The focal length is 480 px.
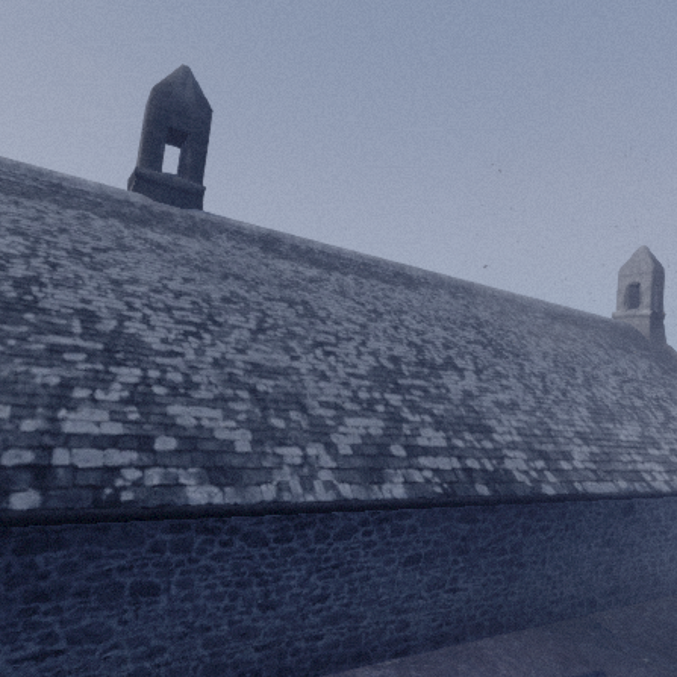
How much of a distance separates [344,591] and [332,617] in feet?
1.45

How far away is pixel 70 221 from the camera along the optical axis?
11.0 meters

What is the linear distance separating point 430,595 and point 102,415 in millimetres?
6800

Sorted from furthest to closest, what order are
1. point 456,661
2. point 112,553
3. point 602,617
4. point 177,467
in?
1. point 602,617
2. point 456,661
3. point 177,467
4. point 112,553

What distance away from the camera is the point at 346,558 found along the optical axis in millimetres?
8343

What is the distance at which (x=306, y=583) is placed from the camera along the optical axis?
26.2 feet

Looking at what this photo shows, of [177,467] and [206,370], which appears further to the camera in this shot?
[206,370]

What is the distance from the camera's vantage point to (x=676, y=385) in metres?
20.0

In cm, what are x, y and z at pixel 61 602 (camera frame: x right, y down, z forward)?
(-356, 339, 625)

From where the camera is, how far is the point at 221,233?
1356 centimetres

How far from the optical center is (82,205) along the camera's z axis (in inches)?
461

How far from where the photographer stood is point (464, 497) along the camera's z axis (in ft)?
31.1

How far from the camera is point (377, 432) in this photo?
983 cm

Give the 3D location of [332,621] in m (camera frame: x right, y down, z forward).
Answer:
(-0.10, 4.79, 8.21)

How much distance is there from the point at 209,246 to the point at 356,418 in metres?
6.36

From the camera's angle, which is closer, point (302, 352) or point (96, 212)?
point (302, 352)

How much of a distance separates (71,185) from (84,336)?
216 inches

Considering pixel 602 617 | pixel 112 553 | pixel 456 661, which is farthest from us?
pixel 602 617

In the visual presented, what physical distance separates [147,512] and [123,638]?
1.74 m

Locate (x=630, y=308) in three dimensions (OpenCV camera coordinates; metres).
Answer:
(14.85, -1.52, 24.60)

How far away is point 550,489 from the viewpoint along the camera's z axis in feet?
35.7

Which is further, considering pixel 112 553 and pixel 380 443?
pixel 380 443

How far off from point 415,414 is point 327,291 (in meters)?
4.63
